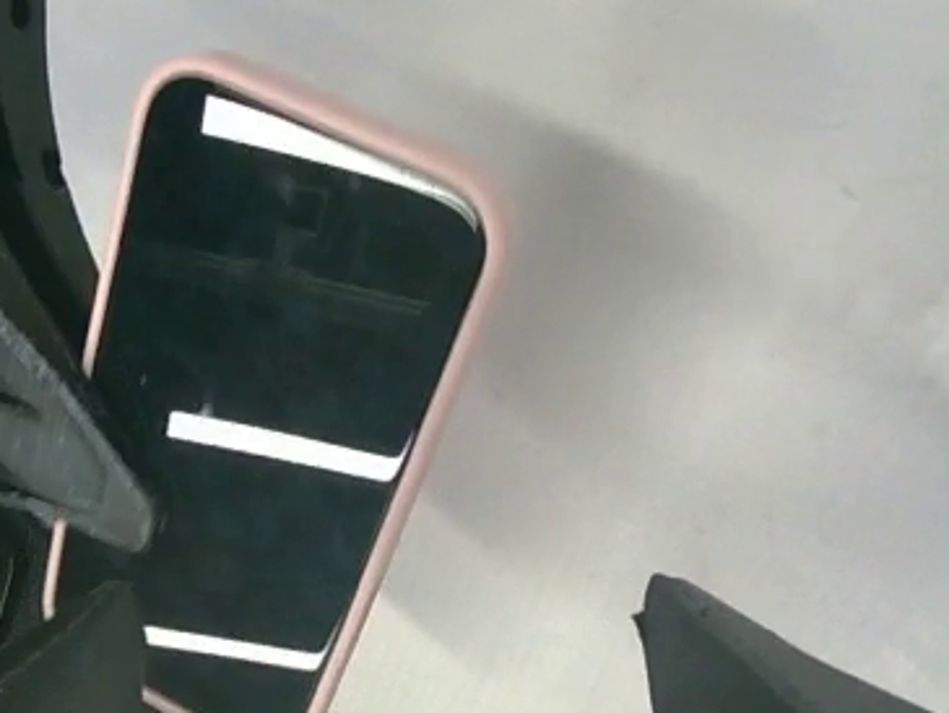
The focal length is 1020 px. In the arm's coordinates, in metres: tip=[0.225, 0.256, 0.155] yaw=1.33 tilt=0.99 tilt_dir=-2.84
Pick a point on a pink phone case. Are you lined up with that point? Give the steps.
Pink phone case: pixel (230, 74)
Going straight down, the gripper lands at: (746, 509)
Offset right in the picture ≈ -0.045 m
Offset up in the picture ≈ 0.086 m
Picture right, in the arm's axes = (cos(yaw), sin(yaw)) = (cos(1.33), sin(1.33)) = (0.238, 0.971)
Picture up, in the arm's axes = (-sin(yaw), cos(yaw)) = (-0.971, 0.238)
Move = offset right * picture right + offset up * picture up = -0.045 * (0.238, 0.971) + 0.086 * (-0.971, 0.238) = (-0.094, -0.023) m
Target = tip + move = (0.225, 0.256) + (-0.094, -0.023) = (0.131, 0.233) m
Length of the move = sqrt((-0.094)^2 + (-0.023)^2) = 0.097 m
Lined up (within 0.02 m)? 0.097 >= 0.02, so no
